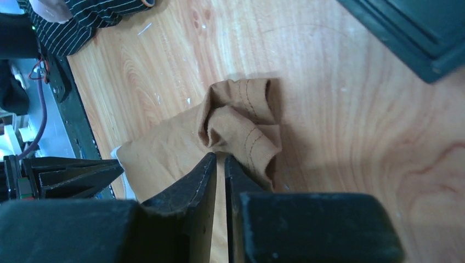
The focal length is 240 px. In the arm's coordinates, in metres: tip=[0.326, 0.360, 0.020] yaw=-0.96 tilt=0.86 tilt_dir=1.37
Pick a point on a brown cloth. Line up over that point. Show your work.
Brown cloth: pixel (230, 126)
Going straight down, the gripper lands at: (227, 155)
Gap right in the picture ≈ 0.013 m
Gap up in the picture ≈ 0.026 m
Picture right, in the arm's axes = (cos(yaw), sin(yaw)) = (cos(-0.96), sin(-0.96)) = (0.574, -0.819)
Picture up, in the arm's axes = (-sin(yaw), cos(yaw)) = (0.819, 0.574)
Move = gap right × picture right + gap up × picture up = 0.013 × (0.574, -0.819) + 0.026 × (0.819, 0.574) = (0.029, 0.004) m
Target = tip + move = (0.326, 0.360) + (0.029, 0.004) = (0.355, 0.364) m
Distance to move = √(0.029² + 0.004²) = 0.029 m
Already lined up (within 0.02 m)? 0.029 ≥ 0.02, so no
